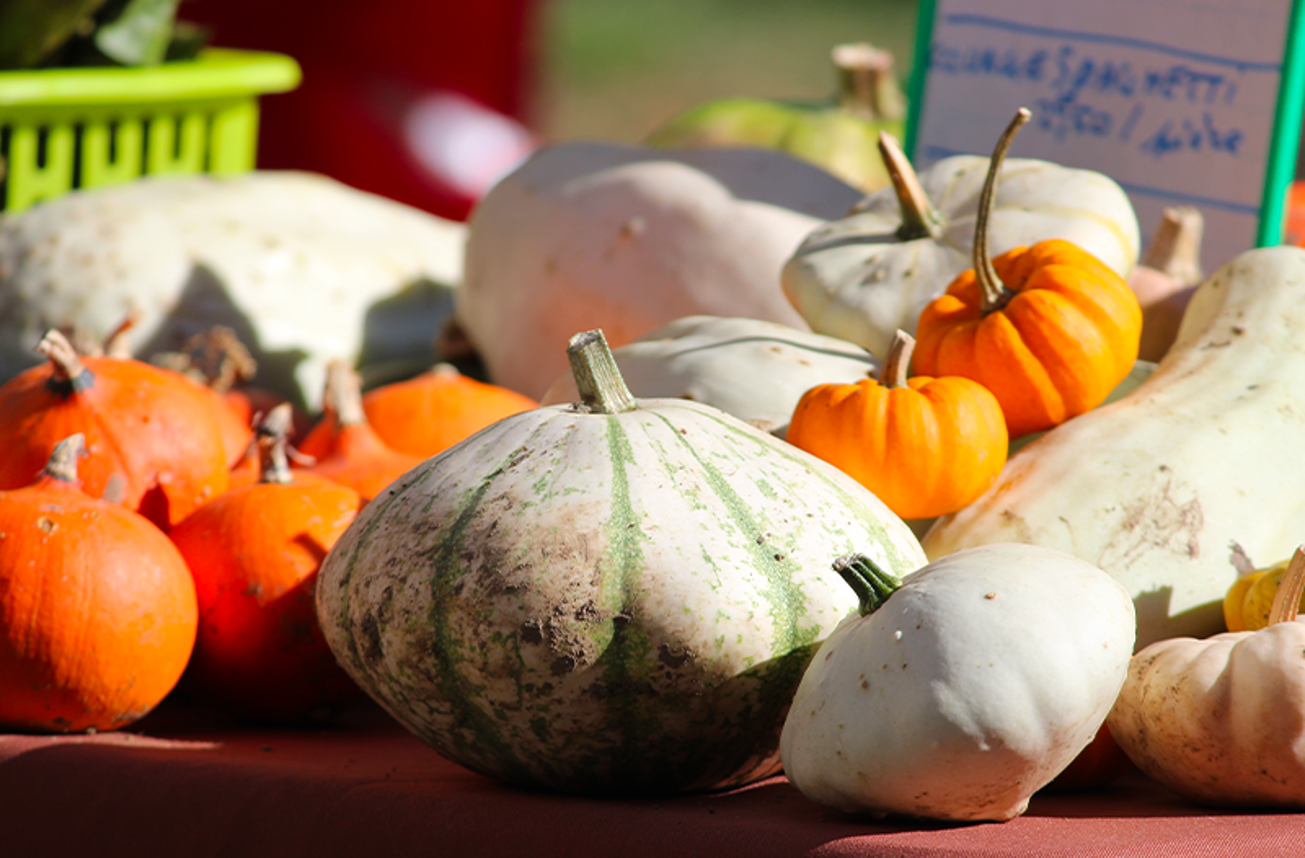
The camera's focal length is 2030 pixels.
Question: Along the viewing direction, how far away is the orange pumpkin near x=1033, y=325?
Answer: 85 centimeters

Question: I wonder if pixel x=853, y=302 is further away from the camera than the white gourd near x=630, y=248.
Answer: No

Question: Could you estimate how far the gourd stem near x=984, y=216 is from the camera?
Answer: 86 centimeters

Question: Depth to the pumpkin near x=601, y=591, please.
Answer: 71 centimeters

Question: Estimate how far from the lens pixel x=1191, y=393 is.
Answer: 89 centimeters

